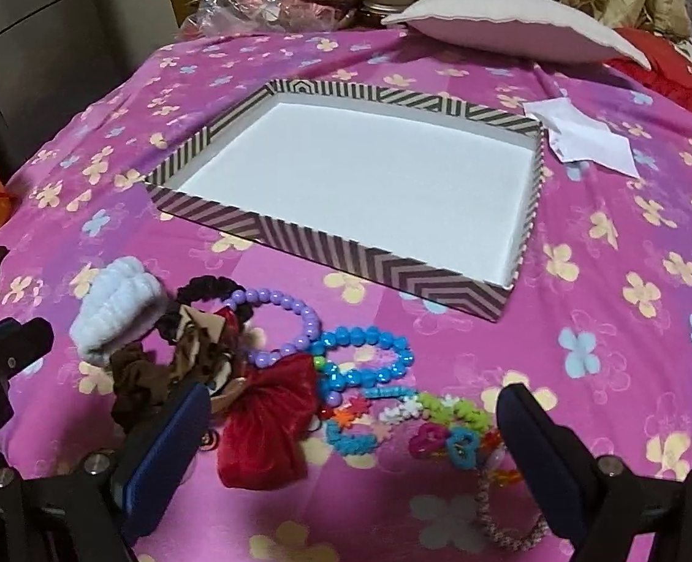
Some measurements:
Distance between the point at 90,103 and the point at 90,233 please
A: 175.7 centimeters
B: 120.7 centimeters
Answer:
B
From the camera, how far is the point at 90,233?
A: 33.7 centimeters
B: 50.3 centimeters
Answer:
A
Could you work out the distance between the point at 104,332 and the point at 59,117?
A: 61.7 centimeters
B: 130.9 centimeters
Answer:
B
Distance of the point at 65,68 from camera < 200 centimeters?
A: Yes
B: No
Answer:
A
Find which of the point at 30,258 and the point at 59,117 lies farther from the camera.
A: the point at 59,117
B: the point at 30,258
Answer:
A
